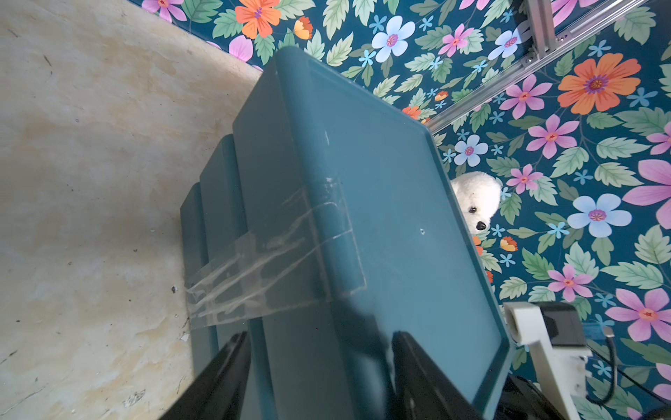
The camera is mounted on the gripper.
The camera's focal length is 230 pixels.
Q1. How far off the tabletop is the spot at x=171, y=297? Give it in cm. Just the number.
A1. 0.0

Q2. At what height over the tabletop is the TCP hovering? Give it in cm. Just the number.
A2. 20.8

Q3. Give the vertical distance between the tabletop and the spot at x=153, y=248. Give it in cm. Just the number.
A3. 0.0

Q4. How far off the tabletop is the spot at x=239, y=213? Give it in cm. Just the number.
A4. 14.6

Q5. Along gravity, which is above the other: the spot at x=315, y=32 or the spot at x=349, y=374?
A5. spot at x=349, y=374

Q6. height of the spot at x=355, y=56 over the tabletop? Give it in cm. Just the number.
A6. 11.6

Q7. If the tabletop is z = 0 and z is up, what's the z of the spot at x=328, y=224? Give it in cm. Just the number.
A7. 22.3

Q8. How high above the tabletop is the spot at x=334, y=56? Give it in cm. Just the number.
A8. 9.1

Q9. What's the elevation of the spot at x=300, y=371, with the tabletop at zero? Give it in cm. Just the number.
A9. 19.1

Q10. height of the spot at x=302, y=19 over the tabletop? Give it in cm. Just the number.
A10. 10.8

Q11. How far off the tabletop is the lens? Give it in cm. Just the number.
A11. 29.0

